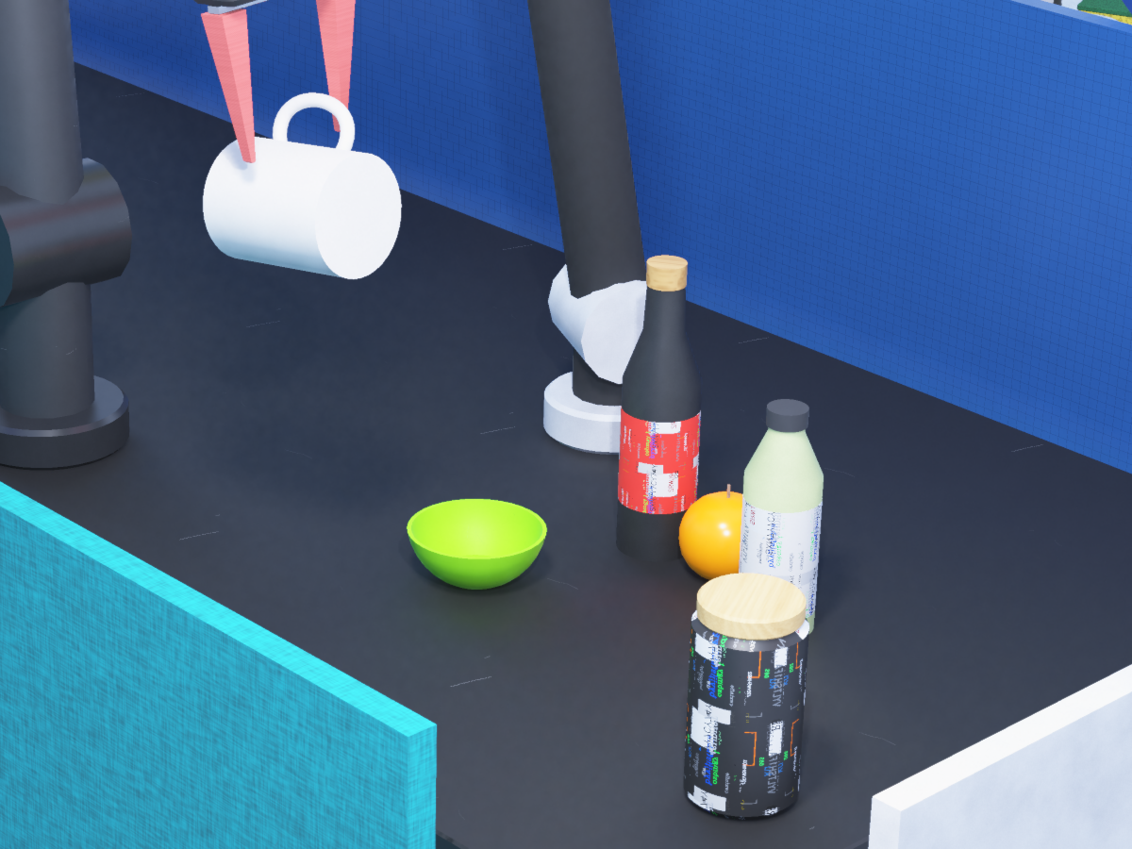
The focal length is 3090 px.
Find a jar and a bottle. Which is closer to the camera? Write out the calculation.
Jar: pixel (746, 696), depth ≈ 195.4 cm
Bottle: pixel (783, 503), depth ≈ 218.3 cm
Compare the depths: 195.4 < 218.3
Closer to the camera: jar
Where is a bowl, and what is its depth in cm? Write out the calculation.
Location: (476, 541)
Edge pixels: (411, 544), (542, 544)
Apparent size = 542 - 411 = 131 px
Actual size ≈ 9.6 cm
Depth = focal length * actual size / apparent size = 3090 * 9.6 / 131 = 226.4 cm
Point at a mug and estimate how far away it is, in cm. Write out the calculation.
Location: (304, 200)
Edge pixels: (254, 140), (355, 277)
Apparent size = sqrt((355 - 254)^2 + (277 - 140)^2) = 170 px
Actual size ≈ 12.3 cm
Depth = focal length * actual size / apparent size = 3090 * 12.3 / 170 = 223.6 cm
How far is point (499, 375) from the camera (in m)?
2.67
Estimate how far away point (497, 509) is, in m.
2.34
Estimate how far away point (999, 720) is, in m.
2.13
